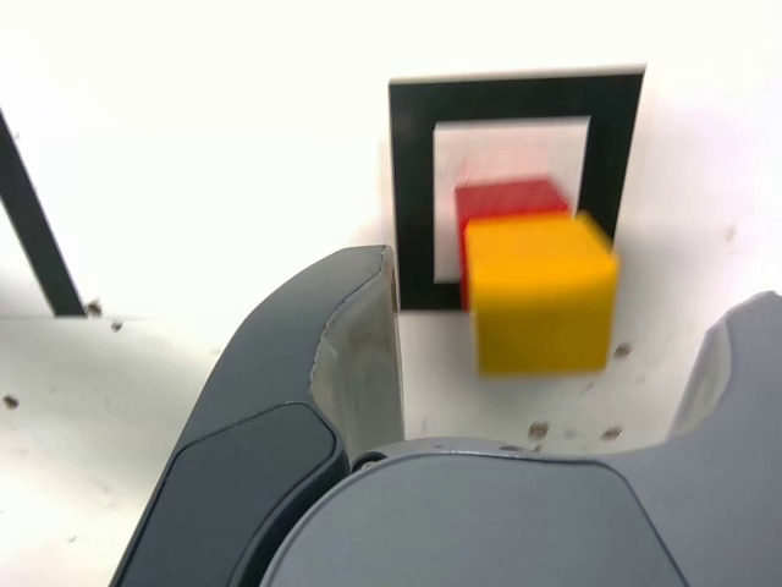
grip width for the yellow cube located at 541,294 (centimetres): 4.1
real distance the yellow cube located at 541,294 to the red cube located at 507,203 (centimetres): 5.5
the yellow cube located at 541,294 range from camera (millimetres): 134
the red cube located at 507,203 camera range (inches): 7.0
